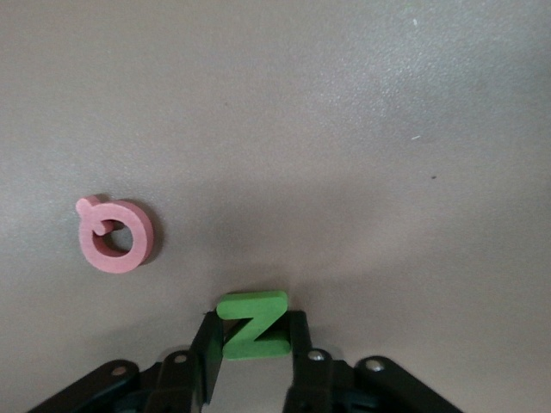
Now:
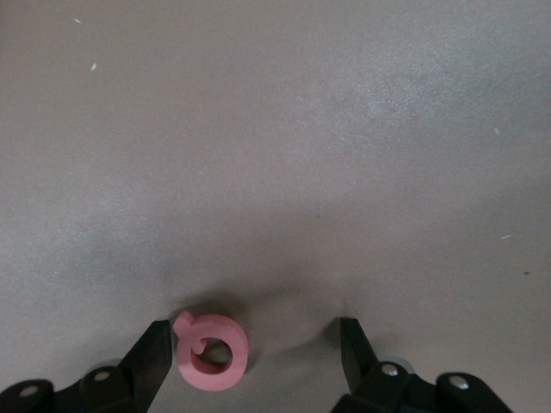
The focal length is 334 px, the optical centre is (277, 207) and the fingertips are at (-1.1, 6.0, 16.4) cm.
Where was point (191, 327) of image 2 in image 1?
[93, 207]
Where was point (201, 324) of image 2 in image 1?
[105, 206]
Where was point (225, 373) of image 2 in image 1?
[123, 258]
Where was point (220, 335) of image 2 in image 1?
[121, 217]
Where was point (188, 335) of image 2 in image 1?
[89, 215]
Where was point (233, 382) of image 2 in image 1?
[132, 266]
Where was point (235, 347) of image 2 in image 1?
[135, 231]
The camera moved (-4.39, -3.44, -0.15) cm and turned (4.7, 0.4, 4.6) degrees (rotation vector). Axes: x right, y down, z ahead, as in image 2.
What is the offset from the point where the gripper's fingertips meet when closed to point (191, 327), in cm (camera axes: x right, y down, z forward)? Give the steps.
In image 1: (93, 207)
Lens distortion: small
Without the rotation = (93, 207) rotated by (-4.7, -0.4, -4.6) degrees = (91, 250)
Shift in x = 91 − 191 = -100 px
Pixels from centre = 91 − 277 = -186 px
Depth = (focal length × move right − pixels from centre × move ahead) / shift = (334 × (-4.39) − (-186) × (-0.15)) / (-100) = (-1466.26 − 27.9) / (-100) = -1494.16 / (-100) = 14.9 cm
Right of the camera = (x − centre x) × depth / focal length = (191 − 277) × 14.9 / 334 = -3.8 cm
Down from the camera = (y − centre y) × depth / focal length = (327 − 207) × 14.9 / 334 = 5.4 cm
Offset = (right, down, depth) − fingertips = (-3.8, 5.4, 14.9) − (-1.1, 6.0, 16.4) = (-2.7, -0.6, -1.5) cm
If I closed now, would that point be between the fingertips? maybe
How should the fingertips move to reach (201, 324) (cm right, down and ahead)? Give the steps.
In image 1: (105, 206)
Lens distortion: small
Without the rotation = (105, 206) rotated by (-4.7, -0.4, -4.6) degrees = (103, 248)
Shift in x = 103 − 201 = -98 px
Pixels from centre = 103 − 277 = -174 px
Depth = (focal length × move right − pixels from centre × move ahead) / shift = (334 × (-4.39) − (-174) × (-0.15)) / (-98) = (-1466.26 − 26.1) / (-98) = -1492.36 / (-98) = 15.2 cm
Right of the camera = (x − centre x) × depth / focal length = (201 − 277) × 15.2 / 334 = -3.5 cm
Down from the camera = (y − centre y) × depth / focal length = (324 − 207) × 15.2 / 334 = 5.3 cm
Offset = (right, down, depth) − fingertips = (-3.5, 5.3, 15.2) − (-1.1, 6.0, 16.4) = (-2.4, -0.7, -1.2) cm
If I closed now, would that point be between the fingertips? maybe
